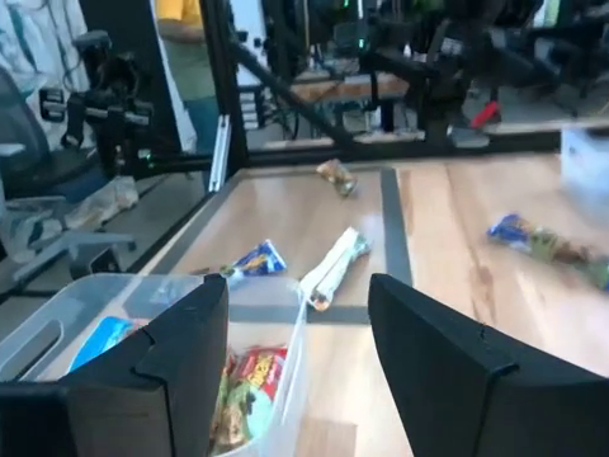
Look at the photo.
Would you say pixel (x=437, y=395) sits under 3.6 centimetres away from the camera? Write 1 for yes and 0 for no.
0
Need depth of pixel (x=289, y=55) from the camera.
217.6 centimetres
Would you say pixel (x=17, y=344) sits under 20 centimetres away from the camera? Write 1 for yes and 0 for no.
0
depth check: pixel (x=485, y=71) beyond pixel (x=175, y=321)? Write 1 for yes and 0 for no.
1
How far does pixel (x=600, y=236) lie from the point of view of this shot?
45.2 centimetres
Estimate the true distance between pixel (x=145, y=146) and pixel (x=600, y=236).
79.9 centimetres
